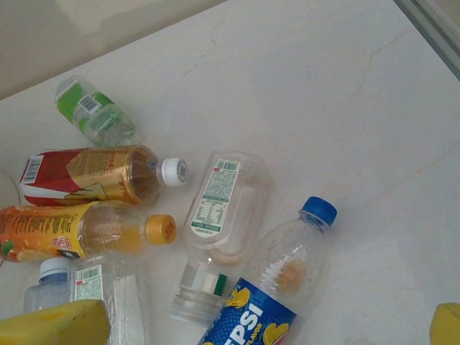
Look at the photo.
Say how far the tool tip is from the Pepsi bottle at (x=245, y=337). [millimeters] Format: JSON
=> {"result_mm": 162}
